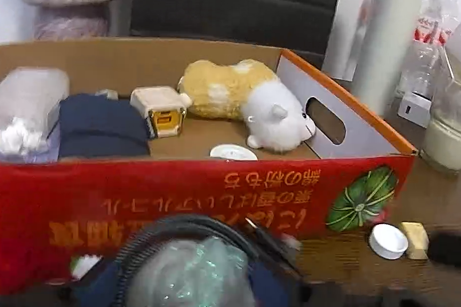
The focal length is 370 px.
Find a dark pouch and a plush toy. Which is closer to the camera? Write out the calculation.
Dark pouch: at (100, 129), depth ≈ 24.9 cm
Plush toy: at (251, 104), depth ≈ 33.2 cm
Comparison: 24.9 < 33.2
Answer: dark pouch
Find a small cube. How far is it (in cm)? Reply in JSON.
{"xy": [160, 106], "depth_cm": 31.4}
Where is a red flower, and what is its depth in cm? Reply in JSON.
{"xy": [13, 264], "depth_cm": 15.3}
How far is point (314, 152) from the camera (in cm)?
34.3
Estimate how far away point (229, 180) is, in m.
0.19
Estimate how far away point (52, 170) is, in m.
0.17
